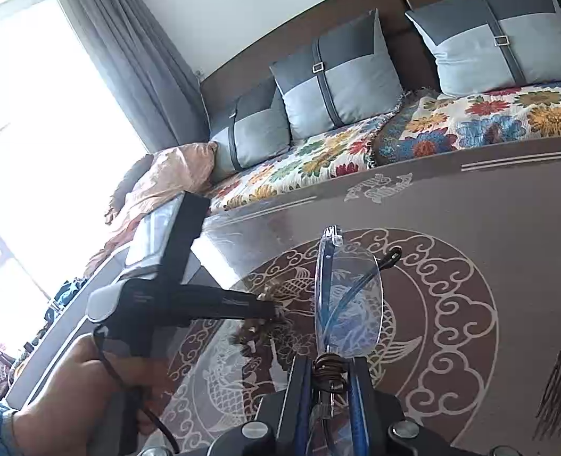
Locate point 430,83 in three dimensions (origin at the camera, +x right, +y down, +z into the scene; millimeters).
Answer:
(570, -607, 1134)

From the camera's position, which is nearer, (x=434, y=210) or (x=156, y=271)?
(x=156, y=271)

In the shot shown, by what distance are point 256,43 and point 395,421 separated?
1.839 meters

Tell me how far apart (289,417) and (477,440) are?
5.47 inches

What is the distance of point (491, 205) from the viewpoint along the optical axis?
0.978 feet

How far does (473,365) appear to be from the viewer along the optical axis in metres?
0.174

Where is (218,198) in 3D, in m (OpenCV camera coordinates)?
(-0.274, -0.135, 1.430)

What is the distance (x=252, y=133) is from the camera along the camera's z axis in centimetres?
155.7

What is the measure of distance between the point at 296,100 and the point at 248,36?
0.586 meters

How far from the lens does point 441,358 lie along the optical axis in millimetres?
194

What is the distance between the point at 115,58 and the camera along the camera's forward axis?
1720 mm

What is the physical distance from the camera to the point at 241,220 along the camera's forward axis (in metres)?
0.708

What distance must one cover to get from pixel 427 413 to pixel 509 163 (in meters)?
0.341

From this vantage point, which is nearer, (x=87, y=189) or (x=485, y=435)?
(x=485, y=435)

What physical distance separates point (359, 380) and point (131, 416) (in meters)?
0.192

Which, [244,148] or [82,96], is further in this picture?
[82,96]

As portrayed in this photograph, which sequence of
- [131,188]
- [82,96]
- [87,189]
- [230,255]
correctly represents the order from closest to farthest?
1. [230,255]
2. [131,188]
3. [82,96]
4. [87,189]

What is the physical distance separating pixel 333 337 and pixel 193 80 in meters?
2.205

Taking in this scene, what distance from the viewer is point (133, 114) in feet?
6.116

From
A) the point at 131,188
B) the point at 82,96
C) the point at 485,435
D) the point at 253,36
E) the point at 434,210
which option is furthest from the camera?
the point at 82,96

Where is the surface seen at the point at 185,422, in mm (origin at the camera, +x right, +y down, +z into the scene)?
(-103, 189, 278)

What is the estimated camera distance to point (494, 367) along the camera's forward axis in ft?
0.535

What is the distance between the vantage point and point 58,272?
2.844 m
